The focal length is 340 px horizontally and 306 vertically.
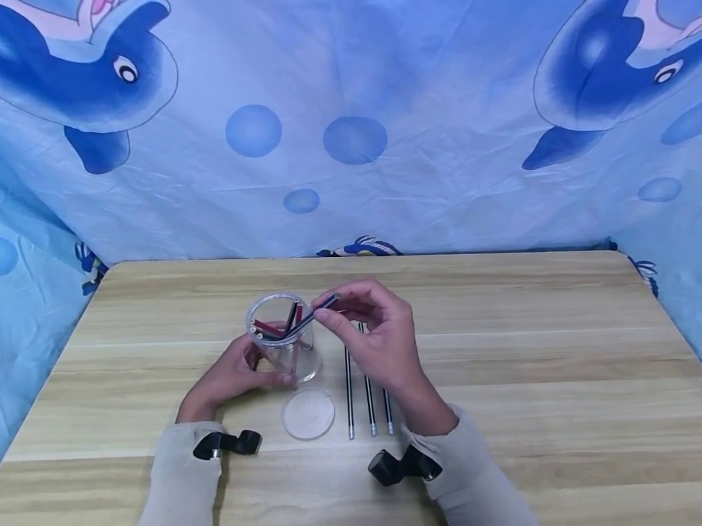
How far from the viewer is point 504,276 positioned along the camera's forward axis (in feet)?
2.06

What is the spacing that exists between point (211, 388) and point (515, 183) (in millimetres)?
547

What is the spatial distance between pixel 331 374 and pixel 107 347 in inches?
14.29

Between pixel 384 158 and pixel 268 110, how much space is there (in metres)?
0.17

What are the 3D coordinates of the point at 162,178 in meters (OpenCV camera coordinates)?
(-0.269, -0.134, 0.495)

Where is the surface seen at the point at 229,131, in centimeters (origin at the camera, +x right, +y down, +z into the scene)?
(-15.6, -18.9, 44.3)

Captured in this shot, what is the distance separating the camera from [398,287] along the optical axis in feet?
2.00

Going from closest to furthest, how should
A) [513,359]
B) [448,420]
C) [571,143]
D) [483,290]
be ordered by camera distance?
[448,420] → [571,143] → [513,359] → [483,290]

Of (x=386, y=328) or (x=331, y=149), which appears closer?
(x=386, y=328)

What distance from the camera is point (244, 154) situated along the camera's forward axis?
18.55 inches

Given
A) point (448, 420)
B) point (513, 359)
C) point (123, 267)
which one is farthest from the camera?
point (123, 267)

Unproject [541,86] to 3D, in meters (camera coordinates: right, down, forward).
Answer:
(0.232, -0.239, 0.405)

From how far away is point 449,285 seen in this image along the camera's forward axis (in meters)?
0.61

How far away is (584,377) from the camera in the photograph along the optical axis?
0.51m

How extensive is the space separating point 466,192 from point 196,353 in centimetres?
51.7

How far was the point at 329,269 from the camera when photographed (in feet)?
2.16

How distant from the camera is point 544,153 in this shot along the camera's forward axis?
1.578 ft

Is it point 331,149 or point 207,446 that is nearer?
point 207,446

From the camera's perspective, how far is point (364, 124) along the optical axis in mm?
441

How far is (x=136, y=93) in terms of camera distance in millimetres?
390

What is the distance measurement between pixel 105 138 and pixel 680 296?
35.61 inches

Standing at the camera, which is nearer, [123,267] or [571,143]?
[571,143]

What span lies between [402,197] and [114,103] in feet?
1.31
